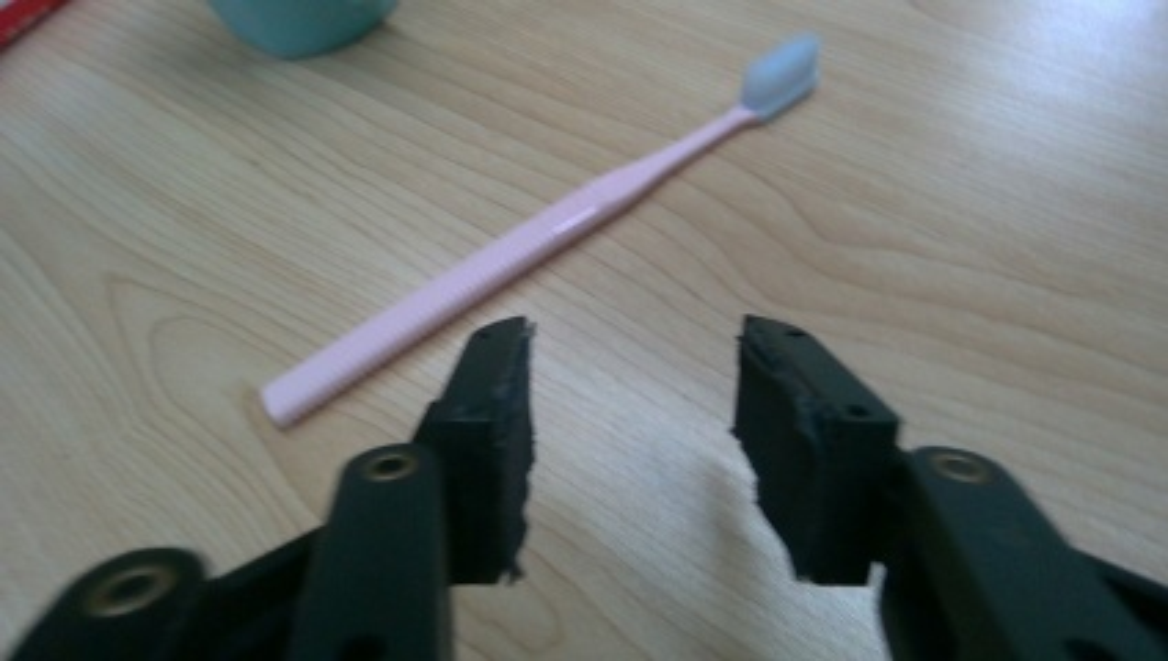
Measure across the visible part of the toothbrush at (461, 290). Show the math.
Physical size ≈ 19.2 cm
Edge pixels: (270, 417), (816, 55)
Size in the image = √((816 - 270)² + (417 - 55)²) = 655 px
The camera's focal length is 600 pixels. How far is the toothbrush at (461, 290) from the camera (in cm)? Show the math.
Distance from the camera = focal length × physical size / size in the image = 600 × 19.2 / 655 = 17.6 cm
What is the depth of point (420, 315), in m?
0.16
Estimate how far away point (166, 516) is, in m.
0.14
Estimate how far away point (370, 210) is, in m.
0.19
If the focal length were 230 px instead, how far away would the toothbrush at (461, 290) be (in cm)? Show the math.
Distance from the camera = focal length × physical size / size in the image = 230 × 19.2 / 655 = 6.7 cm
